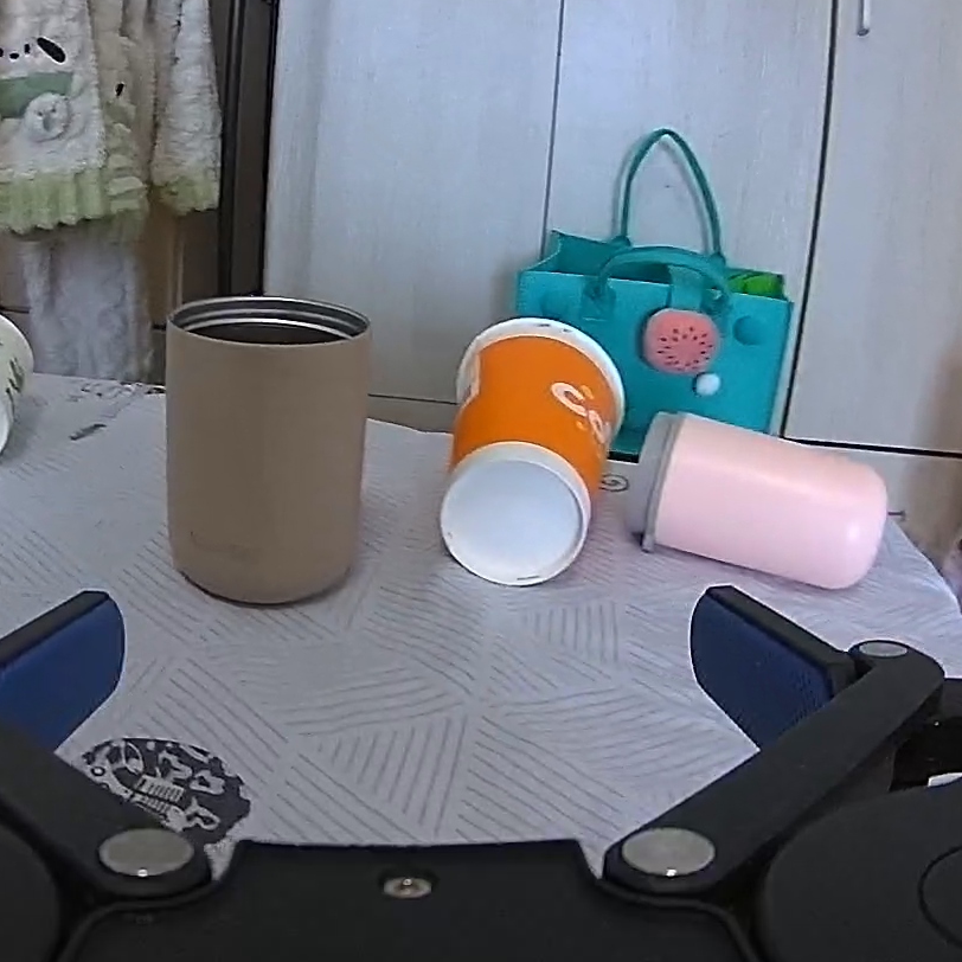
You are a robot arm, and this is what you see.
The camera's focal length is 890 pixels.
Question: Reading across the image the way English is read, which one comes earlier, the tan cup at column 267, row 448 or the pink cup at column 764, row 498?
Answer: The tan cup.

Question: With sorted(objs, key=lambda o: -o.x), would the tan cup at column 267, row 448 appear after or before a detection at the image's centre column?
Answer: After.

Question: Splitting the photo down the middle, which half would be wrong to throw away if the part of the teal bag at column 655, row 332 is needed, right or left?
Answer: Right.

Question: If a cursor that belongs on the pink cup at column 764, row 498 sat on the orange paper cup at column 531, row 450 instead, which way would it be off, left or right?
Answer: Left.

